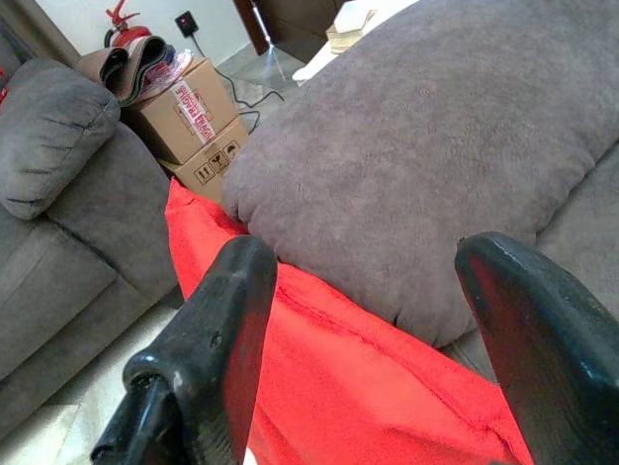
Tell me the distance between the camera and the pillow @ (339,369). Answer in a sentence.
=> Relative to the camera, the pillow @ (339,369) sits at a depth of 25.4 cm.
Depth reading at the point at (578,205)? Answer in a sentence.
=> Seen from the camera, the point at (578,205) lies at a depth of 35.6 cm.
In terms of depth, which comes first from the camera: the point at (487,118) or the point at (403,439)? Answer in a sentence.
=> Of the point at (487,118) and the point at (403,439), nearest the camera position is the point at (403,439).
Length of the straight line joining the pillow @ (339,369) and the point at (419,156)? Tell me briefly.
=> Straight-line distance, the pillow @ (339,369) to the point at (419,156): 16.8 cm.
